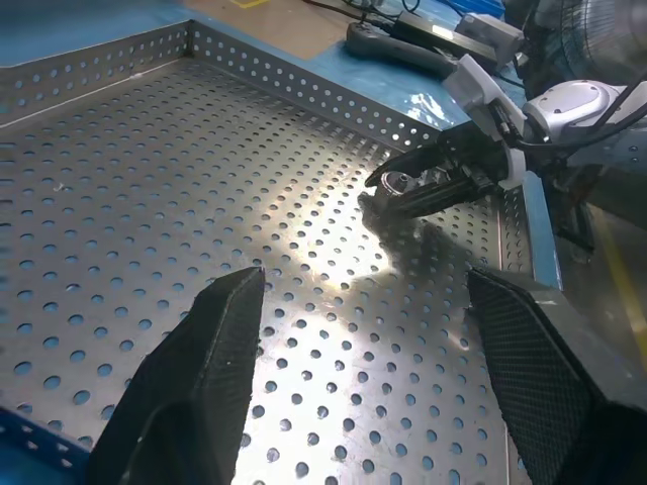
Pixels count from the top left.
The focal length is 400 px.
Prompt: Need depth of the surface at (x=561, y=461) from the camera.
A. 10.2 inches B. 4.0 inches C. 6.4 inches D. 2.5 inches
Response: D.

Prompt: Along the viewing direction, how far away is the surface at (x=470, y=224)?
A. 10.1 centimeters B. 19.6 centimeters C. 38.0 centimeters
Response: C.

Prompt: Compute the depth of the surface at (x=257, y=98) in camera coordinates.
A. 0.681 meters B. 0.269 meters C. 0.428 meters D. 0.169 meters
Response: C.

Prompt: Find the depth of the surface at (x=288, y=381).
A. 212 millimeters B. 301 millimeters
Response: A.

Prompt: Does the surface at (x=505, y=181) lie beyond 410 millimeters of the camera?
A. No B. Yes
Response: A.

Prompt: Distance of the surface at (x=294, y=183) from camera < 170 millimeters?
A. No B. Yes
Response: A.

